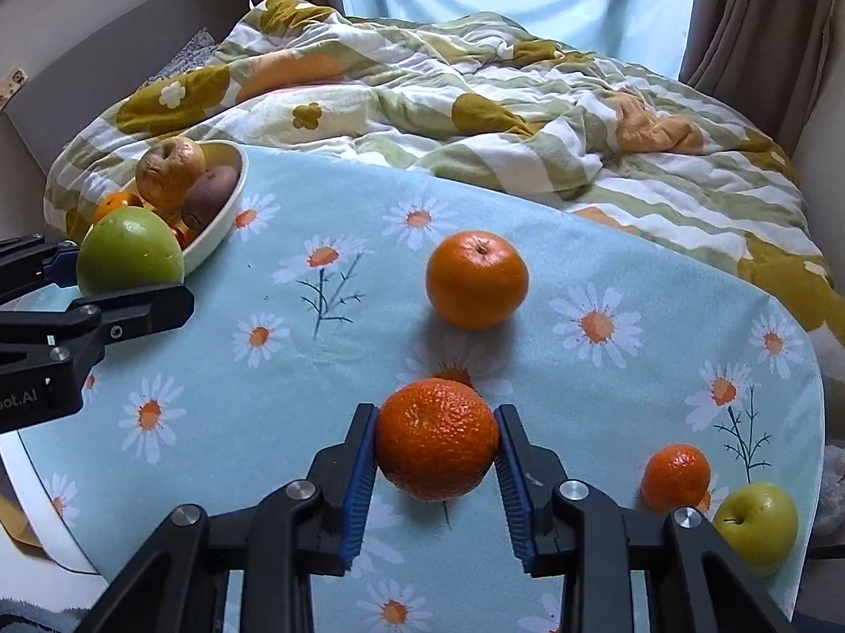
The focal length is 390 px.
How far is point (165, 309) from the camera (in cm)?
12.4
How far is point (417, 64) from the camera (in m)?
0.761
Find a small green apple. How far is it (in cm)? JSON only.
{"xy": [131, 248], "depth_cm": 11.3}
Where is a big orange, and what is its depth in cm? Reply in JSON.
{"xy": [437, 433], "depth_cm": 9.6}
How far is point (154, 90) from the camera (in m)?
0.673
